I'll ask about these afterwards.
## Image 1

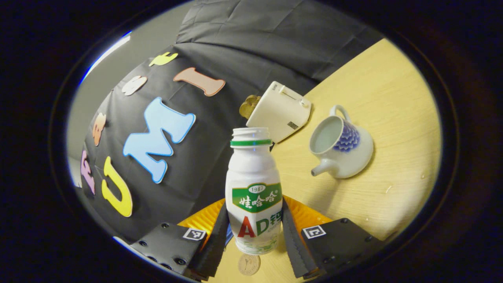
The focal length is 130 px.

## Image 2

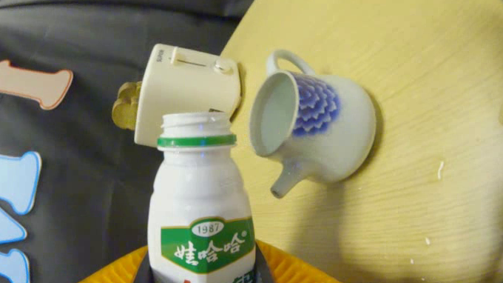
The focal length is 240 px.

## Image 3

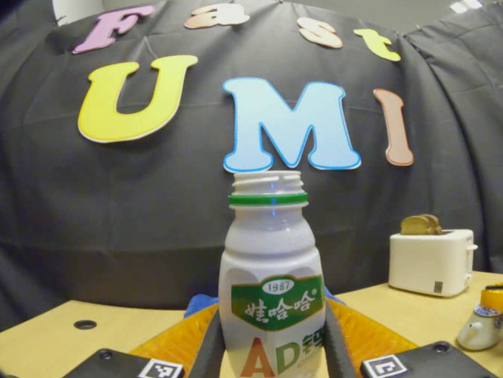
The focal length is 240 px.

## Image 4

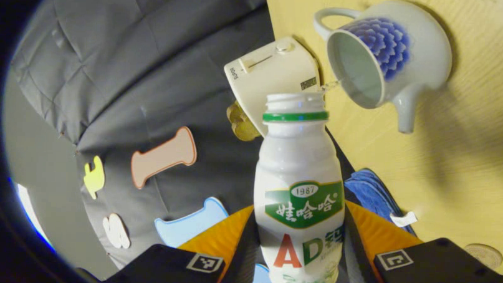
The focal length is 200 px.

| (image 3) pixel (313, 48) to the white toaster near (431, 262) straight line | 889mm. |
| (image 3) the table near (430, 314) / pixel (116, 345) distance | 650mm. |
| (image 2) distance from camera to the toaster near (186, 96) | 351mm. |
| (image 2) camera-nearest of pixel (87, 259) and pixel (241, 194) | Pixel (241, 194). |
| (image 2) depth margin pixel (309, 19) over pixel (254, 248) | 149mm. |
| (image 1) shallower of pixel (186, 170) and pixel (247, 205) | Pixel (247, 205). |
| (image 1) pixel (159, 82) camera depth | 533mm. |
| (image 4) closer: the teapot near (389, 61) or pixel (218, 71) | The teapot near (389, 61). |
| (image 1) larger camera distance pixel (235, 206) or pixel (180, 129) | Pixel (180, 129). |
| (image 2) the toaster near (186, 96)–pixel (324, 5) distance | 254mm. |
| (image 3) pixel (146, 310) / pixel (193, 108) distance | 625mm. |
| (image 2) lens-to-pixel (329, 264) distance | 171mm. |
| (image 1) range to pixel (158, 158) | 456mm. |
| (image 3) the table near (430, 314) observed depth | 322mm. |
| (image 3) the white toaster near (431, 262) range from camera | 416mm. |
